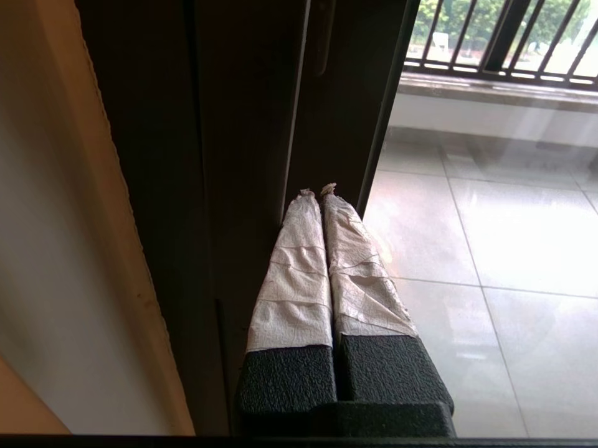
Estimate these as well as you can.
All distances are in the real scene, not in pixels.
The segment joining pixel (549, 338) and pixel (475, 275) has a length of 0.3 metres.
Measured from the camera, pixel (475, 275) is 1.3 metres away.
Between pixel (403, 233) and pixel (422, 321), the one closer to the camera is pixel (422, 321).
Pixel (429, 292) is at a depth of 1.3 metres.
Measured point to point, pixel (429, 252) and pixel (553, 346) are 0.4 metres apart.
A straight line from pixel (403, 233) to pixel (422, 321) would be 0.3 metres long.
